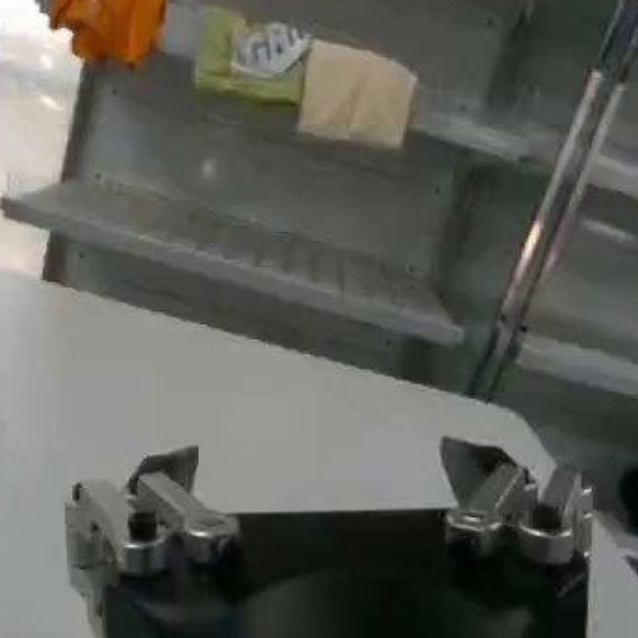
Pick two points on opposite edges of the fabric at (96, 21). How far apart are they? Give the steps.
Actual size ~ 19.4 cm
Opposite edges: (51, 21), (162, 21)
Apparent size = 162 - 51 = 111 px
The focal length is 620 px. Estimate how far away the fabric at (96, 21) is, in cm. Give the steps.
Depth = focal length * actual size / apparent size = 620 * 19.4 / 111 = 108.4 cm
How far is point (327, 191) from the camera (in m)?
1.48
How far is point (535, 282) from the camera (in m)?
1.05
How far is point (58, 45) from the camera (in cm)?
157.4
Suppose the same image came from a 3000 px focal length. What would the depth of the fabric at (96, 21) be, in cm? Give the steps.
Depth = focal length * actual size / apparent size = 3000 * 19.4 / 111 = 524.3 cm
